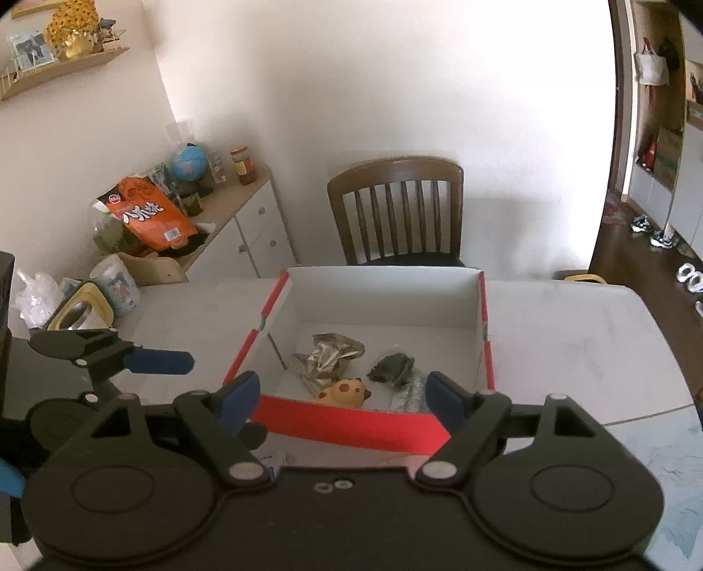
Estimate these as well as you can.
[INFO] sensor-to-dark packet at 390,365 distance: 41.0 centimetres
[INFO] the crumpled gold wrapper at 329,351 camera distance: 43.2 centimetres
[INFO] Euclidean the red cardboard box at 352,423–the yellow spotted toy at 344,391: 6.5 centimetres
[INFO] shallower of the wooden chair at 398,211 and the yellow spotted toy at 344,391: The yellow spotted toy
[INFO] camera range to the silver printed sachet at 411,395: 38.4 centimetres
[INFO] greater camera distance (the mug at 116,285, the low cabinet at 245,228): The low cabinet
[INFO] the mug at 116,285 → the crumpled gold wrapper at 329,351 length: 55.7 centimetres
